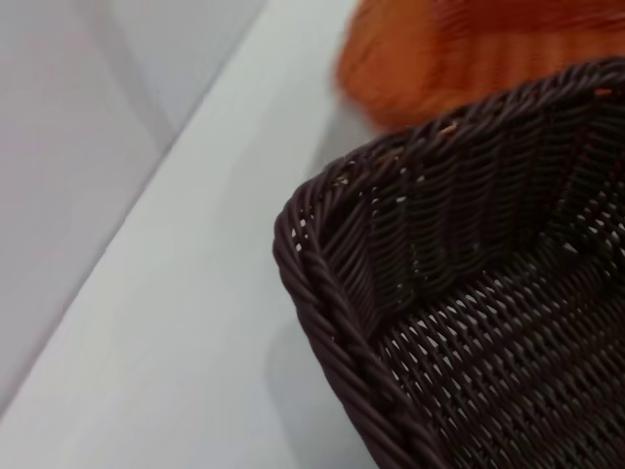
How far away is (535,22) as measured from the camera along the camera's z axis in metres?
0.680

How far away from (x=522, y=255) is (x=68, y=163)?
0.333 metres

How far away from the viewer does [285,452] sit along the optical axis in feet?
1.166

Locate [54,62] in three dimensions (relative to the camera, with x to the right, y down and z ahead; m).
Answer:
(-0.173, -0.121, 0.413)

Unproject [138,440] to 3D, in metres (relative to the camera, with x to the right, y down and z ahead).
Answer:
(-0.107, 0.130, 0.382)

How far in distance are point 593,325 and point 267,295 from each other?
213mm

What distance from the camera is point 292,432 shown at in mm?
362

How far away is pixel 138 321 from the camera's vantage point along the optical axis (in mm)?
435

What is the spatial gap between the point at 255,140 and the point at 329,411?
26.2 centimetres

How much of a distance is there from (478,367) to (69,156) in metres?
0.321

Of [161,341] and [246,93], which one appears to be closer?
[161,341]

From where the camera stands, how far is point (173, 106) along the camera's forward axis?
53.7 cm

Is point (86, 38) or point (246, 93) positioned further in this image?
point (246, 93)

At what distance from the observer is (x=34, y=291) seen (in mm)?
436

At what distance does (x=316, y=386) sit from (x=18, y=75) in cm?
27.9

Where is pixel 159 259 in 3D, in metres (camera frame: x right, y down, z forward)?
(-0.114, 0.017, 0.464)

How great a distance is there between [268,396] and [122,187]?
0.224 m

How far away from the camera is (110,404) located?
402mm

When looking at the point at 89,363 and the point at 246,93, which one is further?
the point at 246,93

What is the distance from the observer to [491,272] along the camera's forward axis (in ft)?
1.333

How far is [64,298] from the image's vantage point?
0.459 m
